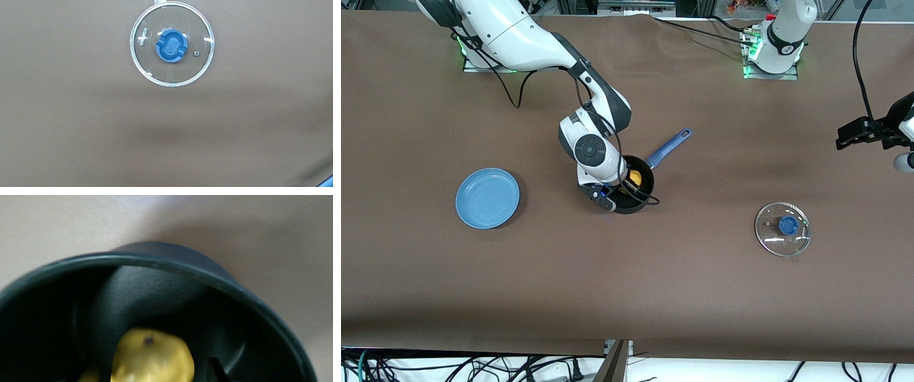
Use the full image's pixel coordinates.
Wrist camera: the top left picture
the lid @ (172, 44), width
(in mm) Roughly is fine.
172
